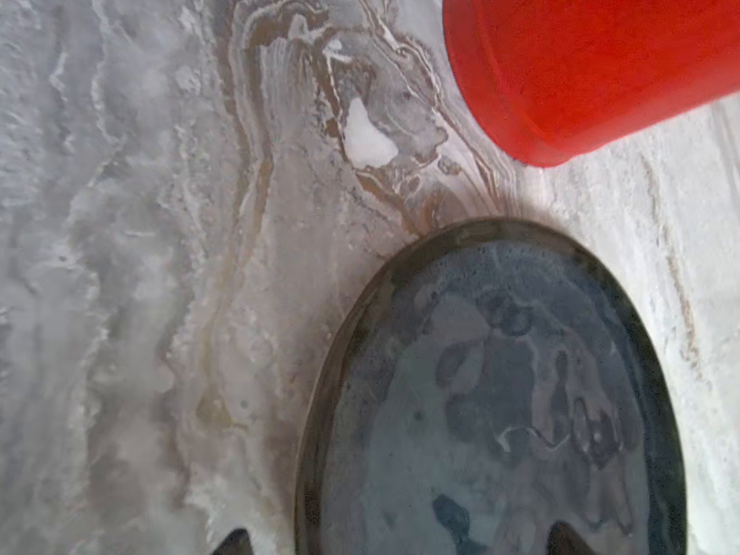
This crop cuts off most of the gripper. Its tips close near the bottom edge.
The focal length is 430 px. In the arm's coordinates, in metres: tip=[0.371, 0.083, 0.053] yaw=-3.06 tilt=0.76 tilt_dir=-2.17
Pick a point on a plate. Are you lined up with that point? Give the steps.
Plate: at (495, 440)
Where the gripper would land if lowered straight down: (343, 512)
Error right in the picture ≈ 0.061 m
Error up in the picture ≈ 0.011 m
Picture right, in the arm's axes = (cos(yaw), sin(yaw)) = (cos(-3.06), sin(-3.06)) = (-0.997, -0.082)
Picture up, in the arm's axes = (-sin(yaw), cos(yaw)) = (0.082, -0.997)
Move = error right * picture right + error up * picture up = 0.061 * (-0.997, -0.082) + 0.011 * (0.082, -0.997) = (-0.060, -0.016) m
New position = tip + move = (0.371, 0.083) + (-0.060, -0.016) = (0.311, 0.067) m
Distance to move = sqrt((-0.060)^2 + (-0.016)^2) = 0.062 m
Lined up (within 0.02 m)? 0.062 >= 0.02, so no
